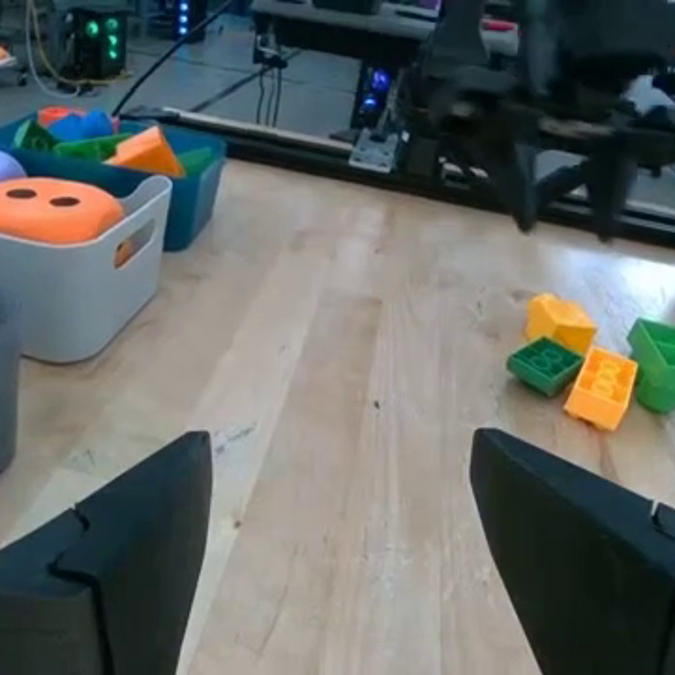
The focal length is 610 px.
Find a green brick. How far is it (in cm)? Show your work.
Position in the image: (542, 364)
Edge pixels: (519, 350), (571, 380)
Apparent size = sqrt((571 - 519)**2 + (380 - 350)**2) = 60 px
True size ~ 3.8 cm
Distance from the camera = focal length * true size / apparent size = 610 * 3.8 / 60 = 38.6 cm
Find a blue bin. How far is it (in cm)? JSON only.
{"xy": [195, 188], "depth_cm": 48.9}
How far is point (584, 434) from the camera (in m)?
0.384
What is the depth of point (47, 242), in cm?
34.0
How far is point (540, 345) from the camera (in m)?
0.424
